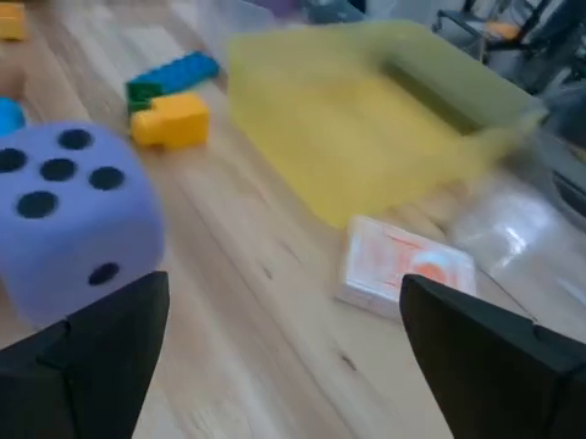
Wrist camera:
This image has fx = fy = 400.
The purple die is placed, relative to the yellow plastic bin @ (377, 116), to the left in this shot.
Gripper direction (vertical, image) to get closer to the yellow plastic bin @ (377, 116): up.
the depth move for the yellow plastic bin @ (377, 116) to reach the purple die, relative to the camera, is closer
The vertical direction in the picture that takes the yellow plastic bin @ (377, 116) to the purple die is down.
